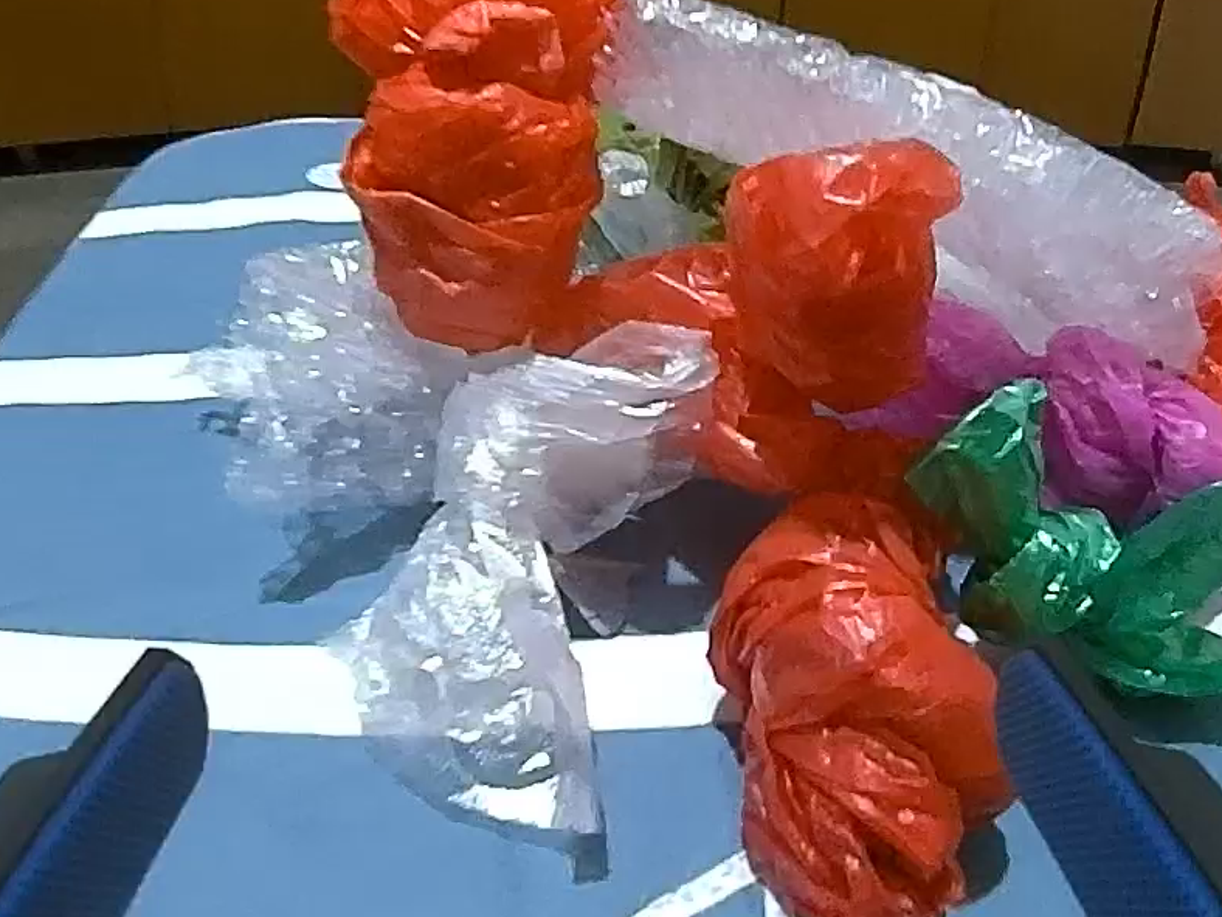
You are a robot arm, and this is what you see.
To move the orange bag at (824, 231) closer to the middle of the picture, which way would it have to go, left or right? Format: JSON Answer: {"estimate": "left"}
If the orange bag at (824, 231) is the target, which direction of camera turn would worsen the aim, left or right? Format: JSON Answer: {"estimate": "left"}
